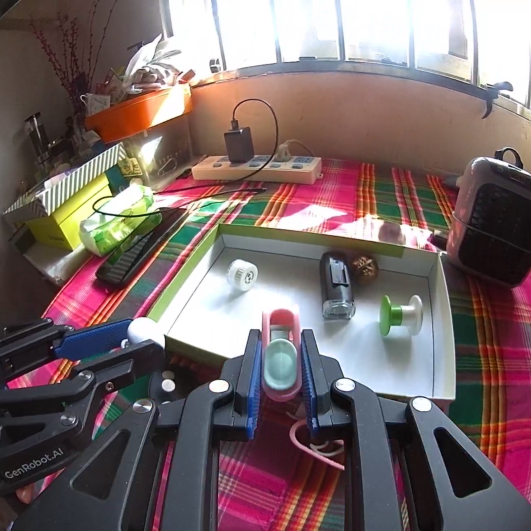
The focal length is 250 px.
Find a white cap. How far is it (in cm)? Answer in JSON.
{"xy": [242, 273], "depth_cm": 22.9}
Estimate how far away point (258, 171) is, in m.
0.413
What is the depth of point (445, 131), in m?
0.355
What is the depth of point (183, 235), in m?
0.331
